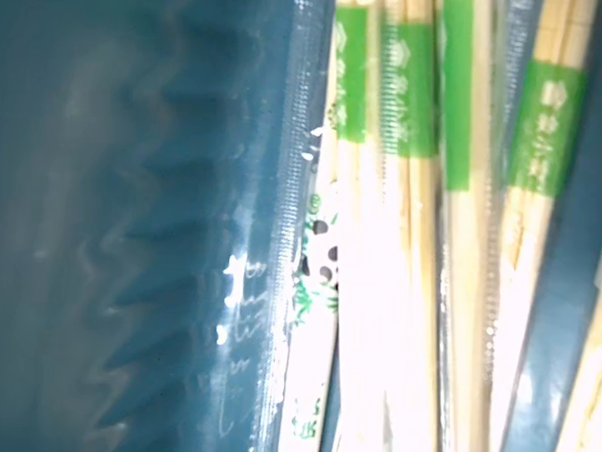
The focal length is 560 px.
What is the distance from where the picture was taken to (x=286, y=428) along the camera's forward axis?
167mm

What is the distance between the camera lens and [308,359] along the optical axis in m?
0.157

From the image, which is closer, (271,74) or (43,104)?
(43,104)

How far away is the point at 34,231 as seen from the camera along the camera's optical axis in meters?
0.128

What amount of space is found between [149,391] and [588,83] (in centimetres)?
13.3

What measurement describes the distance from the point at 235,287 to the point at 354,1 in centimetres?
8.2

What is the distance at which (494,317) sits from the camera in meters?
0.125

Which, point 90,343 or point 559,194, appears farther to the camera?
point 90,343

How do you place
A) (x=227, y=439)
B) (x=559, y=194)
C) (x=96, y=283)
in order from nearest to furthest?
(x=559, y=194)
(x=96, y=283)
(x=227, y=439)

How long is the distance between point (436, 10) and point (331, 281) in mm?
68

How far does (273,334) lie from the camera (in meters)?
0.165

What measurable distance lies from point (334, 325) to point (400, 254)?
0.108ft

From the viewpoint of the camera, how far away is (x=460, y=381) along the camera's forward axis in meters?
0.102

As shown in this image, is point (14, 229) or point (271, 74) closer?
point (14, 229)

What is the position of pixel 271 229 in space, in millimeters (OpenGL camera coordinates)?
(-6, -1, -157)

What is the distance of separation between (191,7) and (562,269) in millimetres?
100

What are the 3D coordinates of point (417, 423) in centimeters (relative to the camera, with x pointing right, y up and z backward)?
(2.8, -4.4, -13.4)

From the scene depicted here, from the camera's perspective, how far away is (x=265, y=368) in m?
0.169

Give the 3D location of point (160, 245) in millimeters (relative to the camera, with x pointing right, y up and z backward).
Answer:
(-31, -4, -152)

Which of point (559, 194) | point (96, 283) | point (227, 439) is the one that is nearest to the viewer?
point (559, 194)

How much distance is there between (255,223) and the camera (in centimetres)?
15.9

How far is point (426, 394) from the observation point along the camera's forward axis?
13.0cm

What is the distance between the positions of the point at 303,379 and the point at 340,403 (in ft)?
0.043
